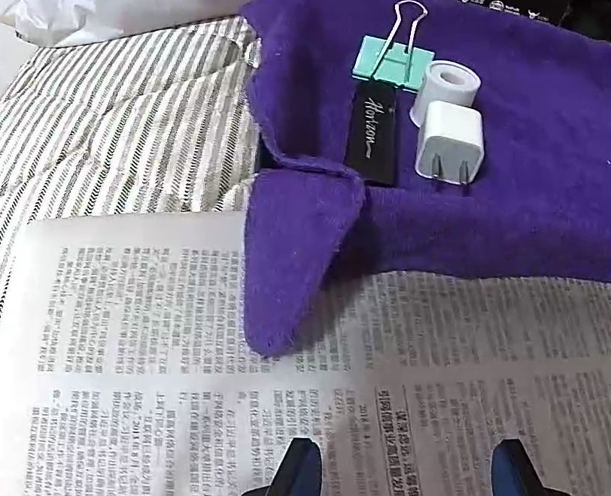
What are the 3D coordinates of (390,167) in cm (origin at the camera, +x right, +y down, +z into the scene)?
(3.5, -3.5, 19.5)

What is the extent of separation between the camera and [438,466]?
0.434 feet

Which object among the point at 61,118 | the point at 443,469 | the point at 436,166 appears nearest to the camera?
the point at 443,469

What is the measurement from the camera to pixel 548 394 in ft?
0.487

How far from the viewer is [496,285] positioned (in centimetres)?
17.7

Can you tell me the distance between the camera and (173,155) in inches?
8.65

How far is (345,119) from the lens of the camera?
0.232 meters

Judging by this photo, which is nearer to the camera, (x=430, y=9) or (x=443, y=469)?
(x=443, y=469)

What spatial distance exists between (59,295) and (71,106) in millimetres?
144

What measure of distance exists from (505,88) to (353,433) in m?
0.238

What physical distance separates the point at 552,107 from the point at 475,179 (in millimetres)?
111

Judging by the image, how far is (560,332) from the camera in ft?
0.542

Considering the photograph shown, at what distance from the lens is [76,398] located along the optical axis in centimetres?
14.1

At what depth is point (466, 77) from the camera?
0.217 meters

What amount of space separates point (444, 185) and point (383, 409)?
0.110 meters

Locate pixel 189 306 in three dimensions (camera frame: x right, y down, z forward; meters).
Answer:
(-0.043, 0.020, 0.165)

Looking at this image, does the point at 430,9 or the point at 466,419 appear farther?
the point at 430,9

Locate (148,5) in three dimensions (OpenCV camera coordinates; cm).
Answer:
(-11.5, -17.0, 27.7)

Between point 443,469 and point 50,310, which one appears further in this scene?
point 50,310

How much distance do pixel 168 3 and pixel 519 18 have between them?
242 mm

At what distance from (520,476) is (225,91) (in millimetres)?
240

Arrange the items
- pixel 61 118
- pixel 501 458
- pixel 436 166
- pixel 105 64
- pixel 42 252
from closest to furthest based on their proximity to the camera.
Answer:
pixel 501 458
pixel 42 252
pixel 436 166
pixel 61 118
pixel 105 64

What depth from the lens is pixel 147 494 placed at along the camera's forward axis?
124mm
